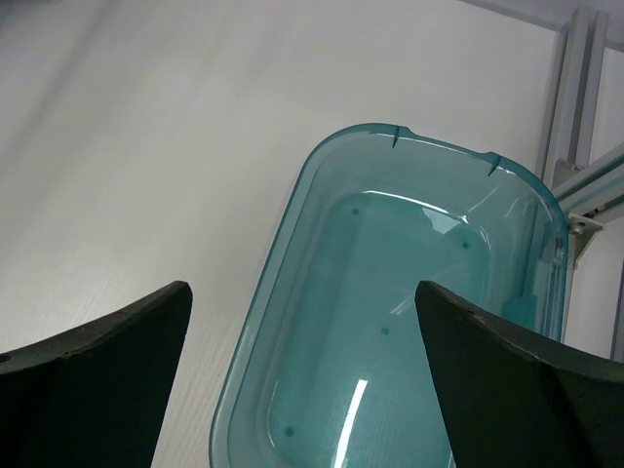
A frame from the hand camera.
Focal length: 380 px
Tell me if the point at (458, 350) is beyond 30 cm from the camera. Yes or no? no
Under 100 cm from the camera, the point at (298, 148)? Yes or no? yes
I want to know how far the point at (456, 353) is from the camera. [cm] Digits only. 11.0
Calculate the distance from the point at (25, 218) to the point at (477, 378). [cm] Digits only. 48.4
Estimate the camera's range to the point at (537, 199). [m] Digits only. 0.359
